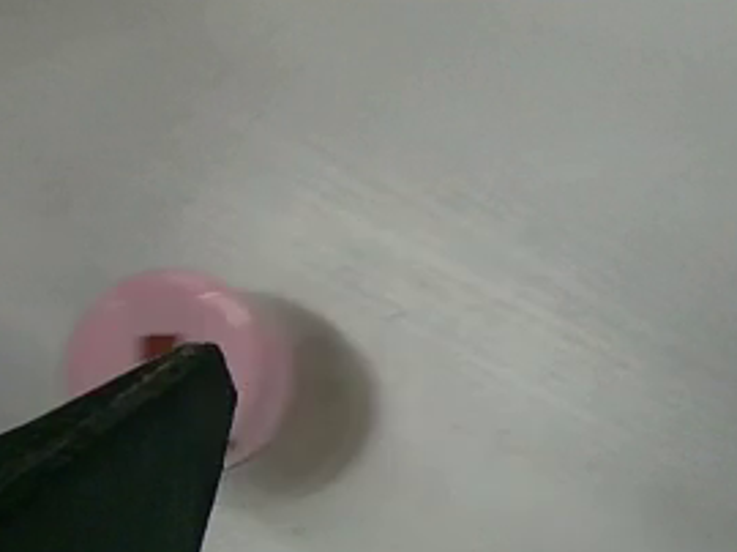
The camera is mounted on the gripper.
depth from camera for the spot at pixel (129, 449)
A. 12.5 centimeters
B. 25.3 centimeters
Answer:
A.
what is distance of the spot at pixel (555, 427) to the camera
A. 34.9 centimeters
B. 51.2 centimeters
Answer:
A.
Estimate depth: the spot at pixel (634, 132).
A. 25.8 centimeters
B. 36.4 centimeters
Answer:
B.
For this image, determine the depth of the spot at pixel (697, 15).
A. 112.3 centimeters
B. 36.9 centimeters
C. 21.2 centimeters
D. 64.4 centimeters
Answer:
B.
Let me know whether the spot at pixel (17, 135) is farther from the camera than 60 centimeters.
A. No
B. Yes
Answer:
A.
